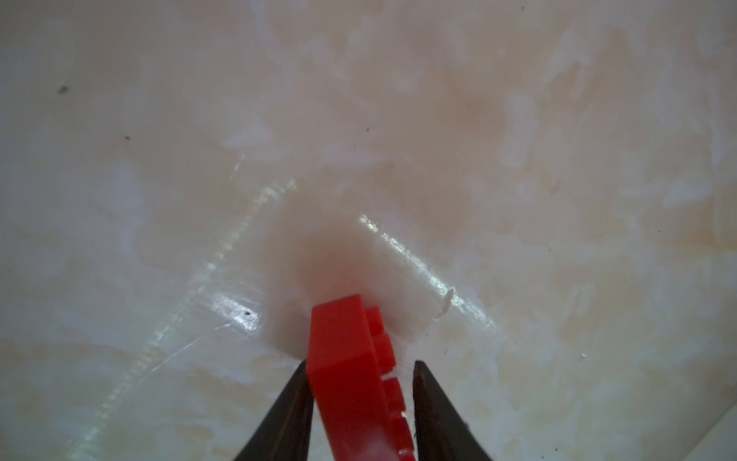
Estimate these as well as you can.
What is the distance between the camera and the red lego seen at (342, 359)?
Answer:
I'd say 7.0 cm.
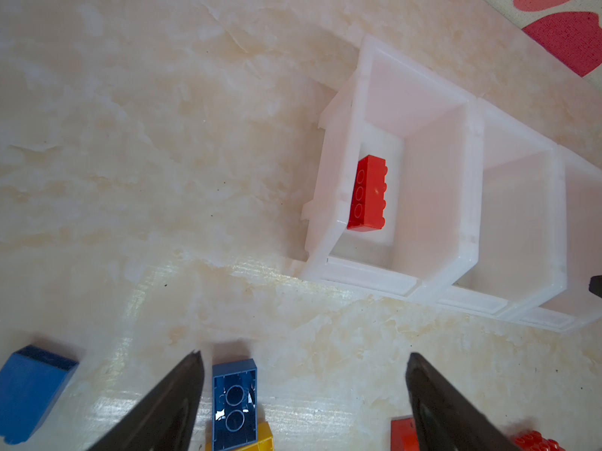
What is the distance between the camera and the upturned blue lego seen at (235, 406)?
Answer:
I'd say 18.8 cm.
